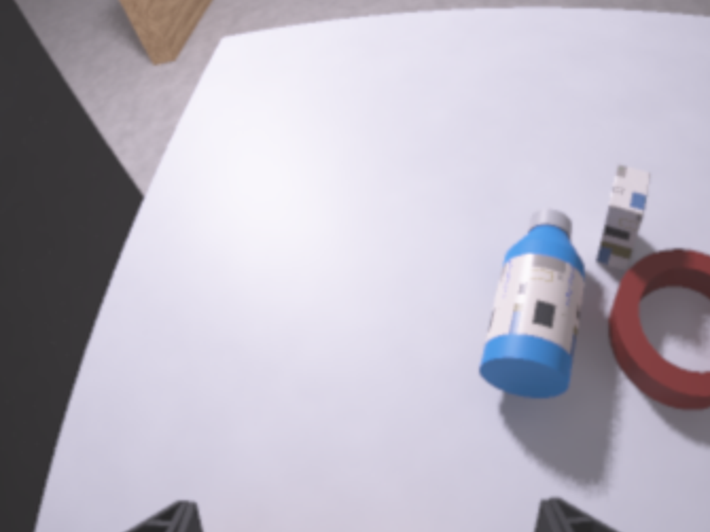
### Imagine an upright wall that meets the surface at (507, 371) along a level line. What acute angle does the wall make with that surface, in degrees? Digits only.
0

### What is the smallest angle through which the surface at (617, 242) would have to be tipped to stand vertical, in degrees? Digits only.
0

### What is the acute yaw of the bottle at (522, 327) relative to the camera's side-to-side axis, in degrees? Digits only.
72

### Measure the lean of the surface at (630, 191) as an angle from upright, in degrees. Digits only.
90

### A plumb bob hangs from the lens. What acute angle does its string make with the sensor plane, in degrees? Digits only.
53

